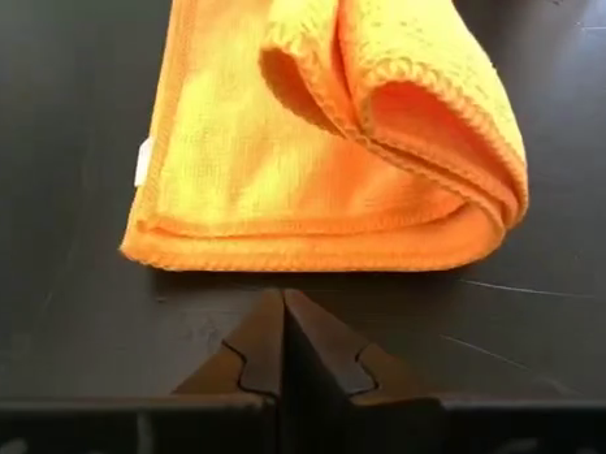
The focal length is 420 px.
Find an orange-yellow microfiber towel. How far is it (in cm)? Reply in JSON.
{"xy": [337, 164], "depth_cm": 13.2}
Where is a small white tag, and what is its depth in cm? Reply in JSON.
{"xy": [143, 158], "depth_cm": 14.7}
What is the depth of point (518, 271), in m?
0.126
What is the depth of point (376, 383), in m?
0.061
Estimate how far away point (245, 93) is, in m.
0.155
